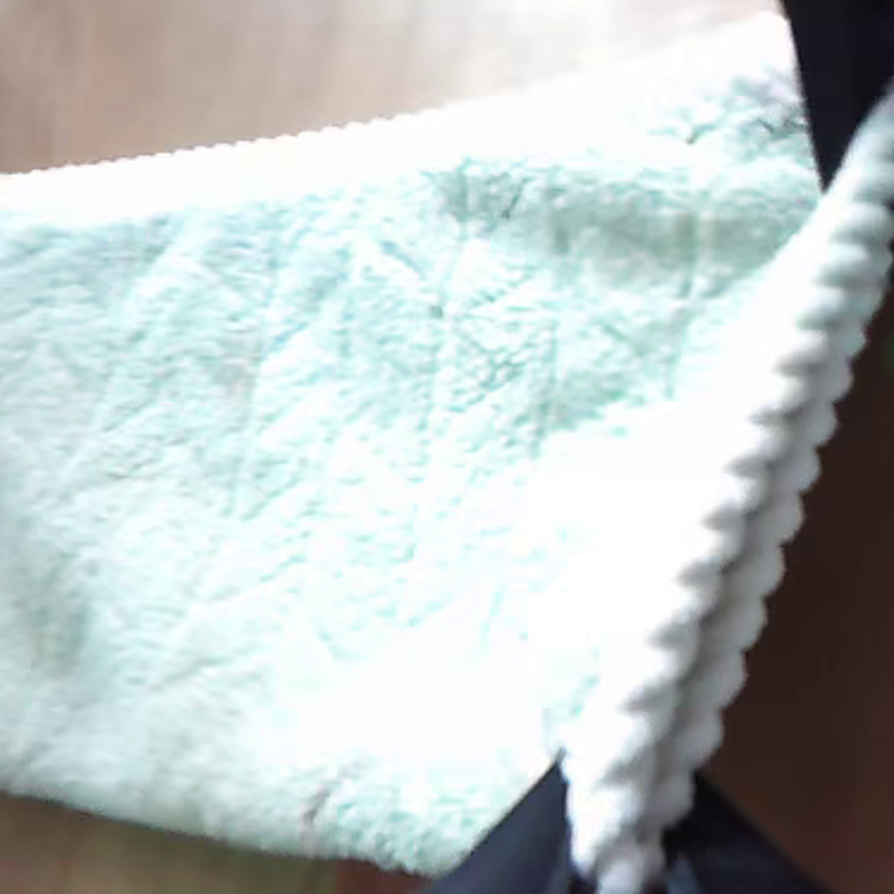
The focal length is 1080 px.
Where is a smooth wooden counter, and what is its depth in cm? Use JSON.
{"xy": [235, 39], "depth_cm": 24.8}
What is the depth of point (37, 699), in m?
0.222
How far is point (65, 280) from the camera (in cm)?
23.9
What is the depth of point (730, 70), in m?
0.166
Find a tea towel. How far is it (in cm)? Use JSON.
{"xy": [254, 517], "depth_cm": 20.3}
